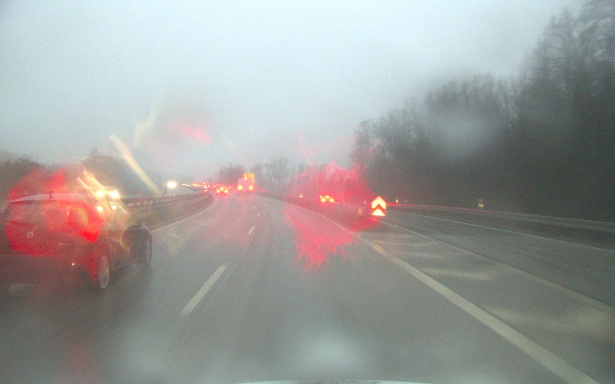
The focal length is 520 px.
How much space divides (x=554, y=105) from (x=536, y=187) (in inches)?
221

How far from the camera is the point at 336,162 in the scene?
2125 cm

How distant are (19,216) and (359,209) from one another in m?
16.1

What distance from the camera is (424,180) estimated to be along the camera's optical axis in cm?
2100

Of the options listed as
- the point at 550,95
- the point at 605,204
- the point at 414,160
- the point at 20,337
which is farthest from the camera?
the point at 550,95

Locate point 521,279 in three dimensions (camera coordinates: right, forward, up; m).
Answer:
(3.59, 8.89, -1.48)

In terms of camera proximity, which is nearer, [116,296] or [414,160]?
[116,296]

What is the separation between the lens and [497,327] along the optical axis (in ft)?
19.1

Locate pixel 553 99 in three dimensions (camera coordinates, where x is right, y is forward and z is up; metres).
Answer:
(16.28, 34.87, 5.74)

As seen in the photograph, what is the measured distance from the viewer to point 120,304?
682 cm

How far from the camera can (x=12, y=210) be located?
601 cm

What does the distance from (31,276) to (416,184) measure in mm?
16878

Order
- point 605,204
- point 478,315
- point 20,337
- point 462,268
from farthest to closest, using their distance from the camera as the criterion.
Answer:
point 605,204 > point 462,268 > point 478,315 > point 20,337

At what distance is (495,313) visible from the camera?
6.43 meters

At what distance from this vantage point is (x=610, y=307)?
6864 millimetres

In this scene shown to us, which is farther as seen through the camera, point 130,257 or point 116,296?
point 130,257

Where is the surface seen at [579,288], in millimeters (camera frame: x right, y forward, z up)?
(4017, 7765, -1432)

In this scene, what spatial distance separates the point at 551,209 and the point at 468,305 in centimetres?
2449

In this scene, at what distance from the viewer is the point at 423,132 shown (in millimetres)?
20829

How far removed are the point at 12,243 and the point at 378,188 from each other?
16425mm

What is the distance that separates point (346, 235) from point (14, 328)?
53.3ft

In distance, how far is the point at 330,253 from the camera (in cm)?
2107

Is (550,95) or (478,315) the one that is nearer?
(478,315)
